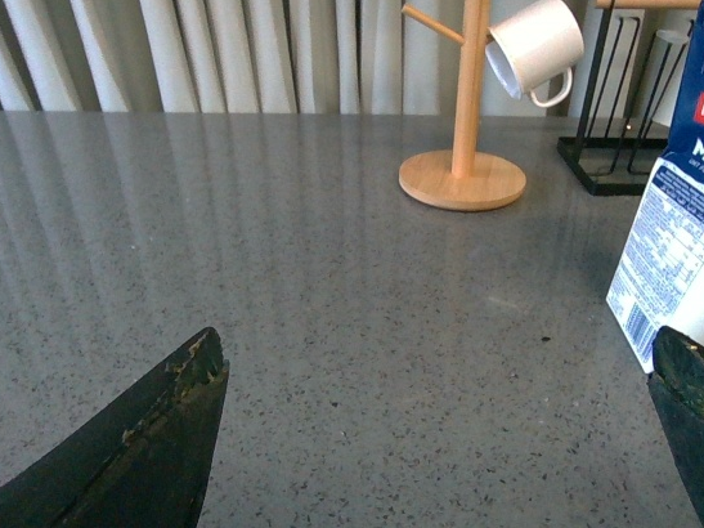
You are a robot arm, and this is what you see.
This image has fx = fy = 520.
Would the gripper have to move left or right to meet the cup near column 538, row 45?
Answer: Right.
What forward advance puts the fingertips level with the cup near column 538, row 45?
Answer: 38.3 cm.
